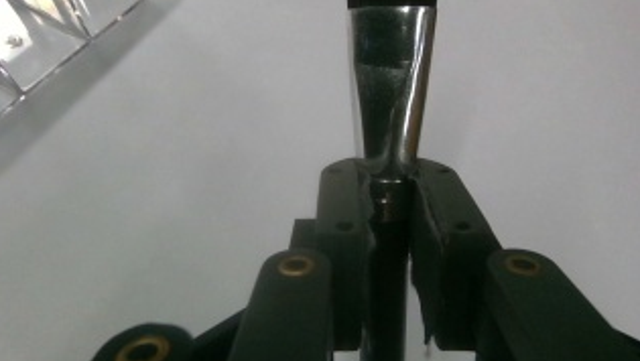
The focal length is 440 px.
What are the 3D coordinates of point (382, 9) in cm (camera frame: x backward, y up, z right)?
(-7.8, 3.1, 1.1)

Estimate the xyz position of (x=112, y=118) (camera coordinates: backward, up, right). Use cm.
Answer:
(-20.3, 2.8, -9.4)

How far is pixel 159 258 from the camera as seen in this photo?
17.5cm

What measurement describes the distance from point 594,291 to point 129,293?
18.8 cm

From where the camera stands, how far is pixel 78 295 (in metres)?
0.166

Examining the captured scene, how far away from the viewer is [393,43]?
0.079m

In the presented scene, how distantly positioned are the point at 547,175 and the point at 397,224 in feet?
0.504

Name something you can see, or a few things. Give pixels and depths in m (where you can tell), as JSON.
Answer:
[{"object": "flat brush", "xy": [395, 78], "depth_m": 0.080}, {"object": "clear organizer", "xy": [5, 25]}]

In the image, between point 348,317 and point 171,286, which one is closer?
point 348,317

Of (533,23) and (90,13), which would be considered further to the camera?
(533,23)

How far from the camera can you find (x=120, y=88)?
211 millimetres

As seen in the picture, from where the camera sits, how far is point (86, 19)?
0.210 meters

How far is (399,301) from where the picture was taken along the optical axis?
0.091 meters

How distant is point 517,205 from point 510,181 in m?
0.013

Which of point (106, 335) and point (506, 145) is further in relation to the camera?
point (506, 145)

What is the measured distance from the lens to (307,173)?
0.198 metres

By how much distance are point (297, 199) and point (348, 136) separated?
0.134ft

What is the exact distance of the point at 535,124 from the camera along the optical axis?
0.725ft
